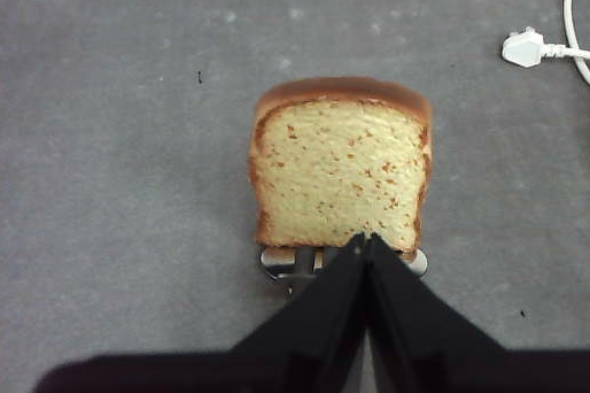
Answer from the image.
Exceeds 3 in in width: the white plug at (523, 47)?
A. No
B. Yes
=> A
I'm curious how wide the bread is.
A. 4.2 in
B. 1.0 in
C. 8.5 in
D. 2.1 in
=> A
Find the depth of the white plug at (523, 47).
A. 19.6 in
B. 12.1 in
=> A
